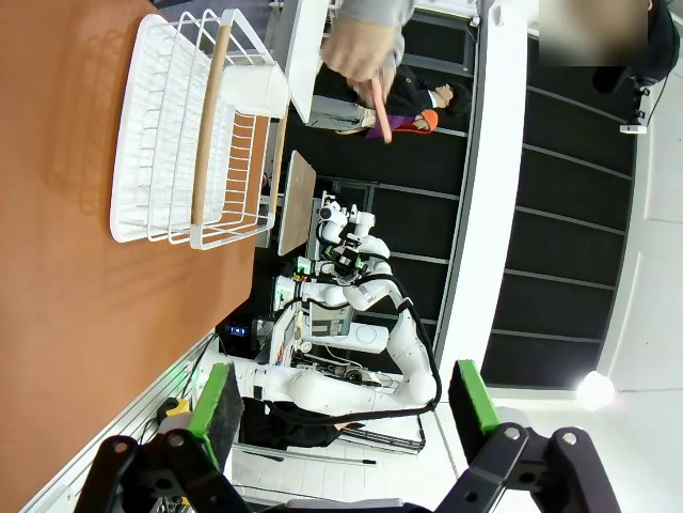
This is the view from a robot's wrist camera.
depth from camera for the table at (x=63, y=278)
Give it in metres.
approximately 0.35 meters
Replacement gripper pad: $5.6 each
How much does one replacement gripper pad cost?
One replacement gripper pad costs $5.6.
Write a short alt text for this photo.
A sideways view from a gripper shows a white wire rack on an orange-brown table, with a white robot arm and people in the background.
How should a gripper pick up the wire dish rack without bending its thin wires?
Gently, by its wooden handle
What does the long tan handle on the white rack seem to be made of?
It seems to be made of wood.
